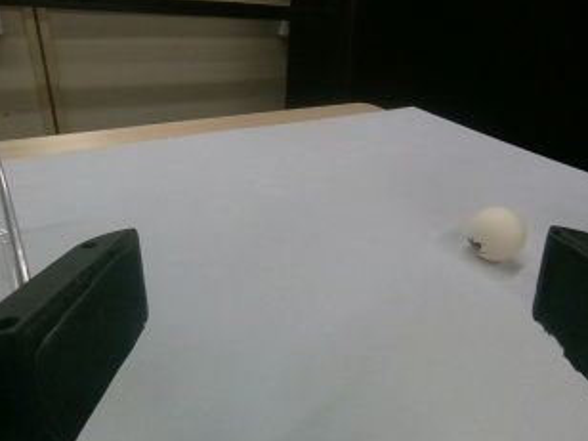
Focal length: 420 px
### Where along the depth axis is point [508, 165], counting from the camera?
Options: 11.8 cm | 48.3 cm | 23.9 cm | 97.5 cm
48.3 cm

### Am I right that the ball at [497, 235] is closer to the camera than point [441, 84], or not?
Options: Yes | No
Yes

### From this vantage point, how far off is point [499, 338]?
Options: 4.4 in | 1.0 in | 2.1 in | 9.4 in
9.4 in

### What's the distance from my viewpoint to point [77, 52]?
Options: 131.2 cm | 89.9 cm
131.2 cm

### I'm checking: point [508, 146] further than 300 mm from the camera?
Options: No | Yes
Yes

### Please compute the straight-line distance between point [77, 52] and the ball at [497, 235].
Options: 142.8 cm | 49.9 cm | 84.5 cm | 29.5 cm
142.8 cm

